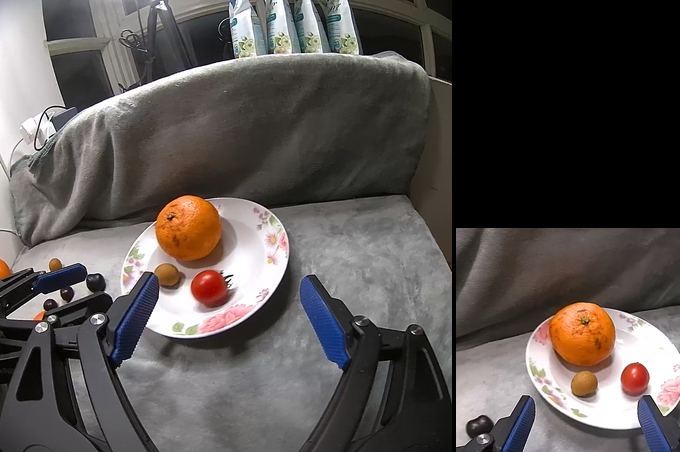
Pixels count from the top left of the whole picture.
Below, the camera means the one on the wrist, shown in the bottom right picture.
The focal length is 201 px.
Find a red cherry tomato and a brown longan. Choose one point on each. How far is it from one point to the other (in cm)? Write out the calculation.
Red cherry tomato: at (634, 378), depth ~ 20.2 cm
Brown longan: at (584, 384), depth ~ 19.5 cm
Difference in the image plane ~ 5.2 cm
Depth difference = 20.2 - 19.5 = 0.7 cm
Total distance = sqrt(difference in the image plane**2 + depth difference**2) = sqrt(5.2**2 + 0.7**2) = 5.2 cm
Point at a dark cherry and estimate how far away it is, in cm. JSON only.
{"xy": [479, 424], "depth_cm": 14.7}
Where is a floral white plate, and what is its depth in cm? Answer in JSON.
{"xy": [669, 358], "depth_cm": 23.4}
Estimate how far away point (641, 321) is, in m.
0.278
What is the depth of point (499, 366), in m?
0.220
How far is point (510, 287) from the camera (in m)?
0.214
